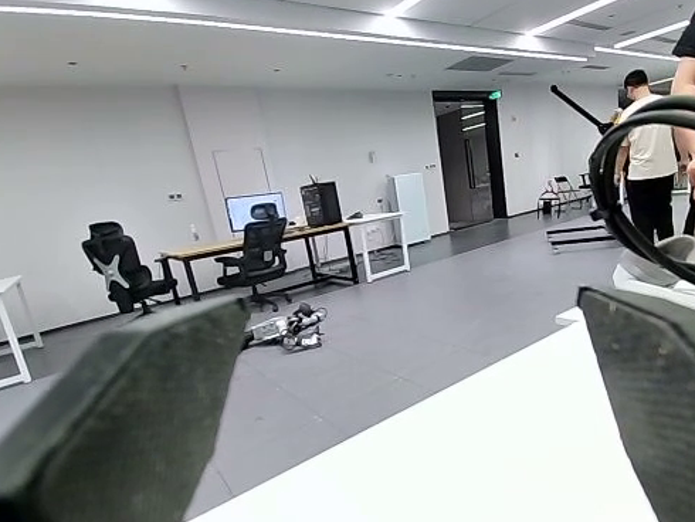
### depth from camera for the point at (436, 498)
Report lengths in centimetres. No need to be exact.
~39 cm

### Can you tell how far the point at (451, 463) is from the camera in centimetres? No need to be exact.
~43 cm

### In the actual world, the point at (436, 498) is how far from the point at (465, 409) in centimetres? No need to be exact.
~15 cm

